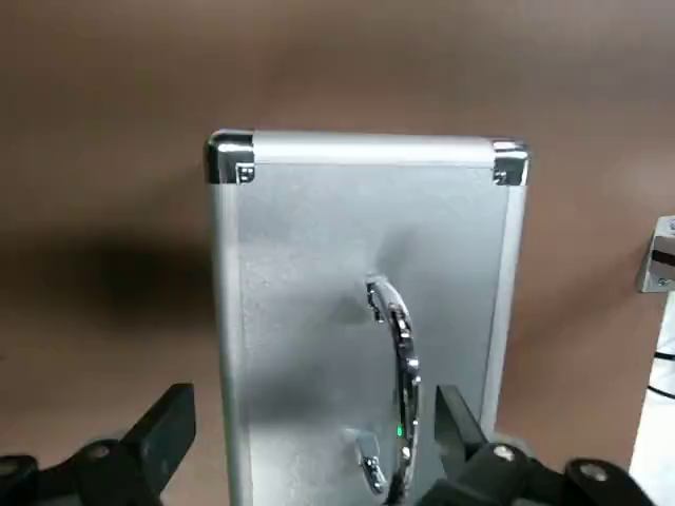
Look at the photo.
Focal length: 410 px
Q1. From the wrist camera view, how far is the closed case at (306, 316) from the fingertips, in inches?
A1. roughly 2.1in

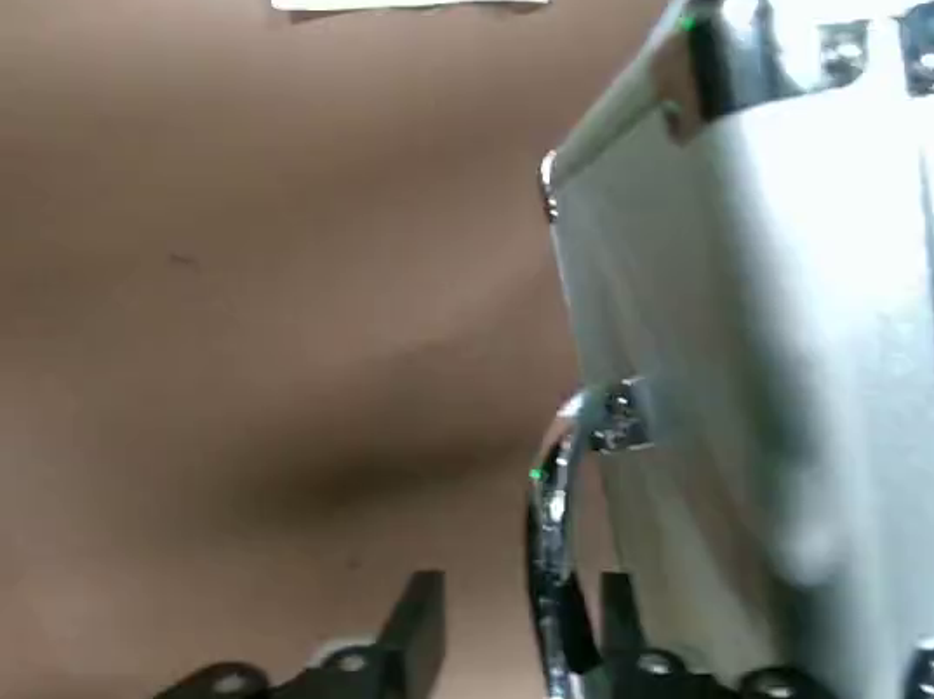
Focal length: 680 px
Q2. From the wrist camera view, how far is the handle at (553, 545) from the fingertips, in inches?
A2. roughly 0.8in

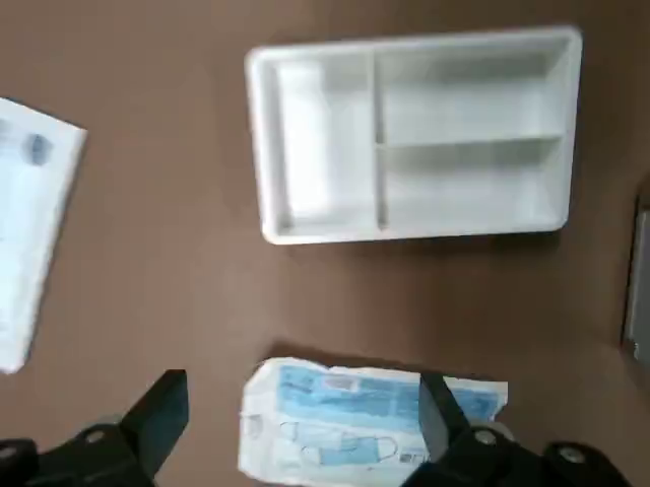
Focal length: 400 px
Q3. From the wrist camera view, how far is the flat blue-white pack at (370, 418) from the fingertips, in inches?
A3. roughly 9.5in

